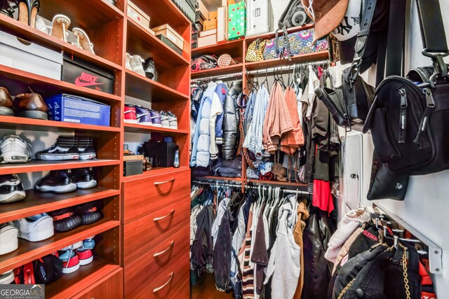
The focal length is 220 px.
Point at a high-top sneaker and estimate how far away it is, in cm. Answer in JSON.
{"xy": [61, 150], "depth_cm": 107.8}
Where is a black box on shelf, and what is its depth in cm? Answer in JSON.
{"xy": [86, 74], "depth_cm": 109.4}
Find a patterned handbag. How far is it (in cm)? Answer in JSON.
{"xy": [295, 45], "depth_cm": 197.4}
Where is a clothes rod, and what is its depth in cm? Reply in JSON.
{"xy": [287, 67], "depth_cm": 212.6}
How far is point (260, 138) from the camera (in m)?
1.90
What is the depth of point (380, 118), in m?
0.65
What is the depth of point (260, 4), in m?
2.11
